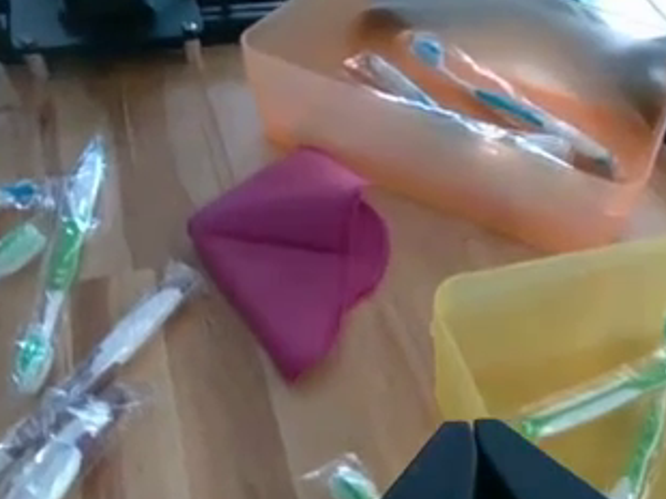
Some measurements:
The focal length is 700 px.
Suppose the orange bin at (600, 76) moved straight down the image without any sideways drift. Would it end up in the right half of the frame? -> Yes
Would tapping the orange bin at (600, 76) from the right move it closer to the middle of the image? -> Yes
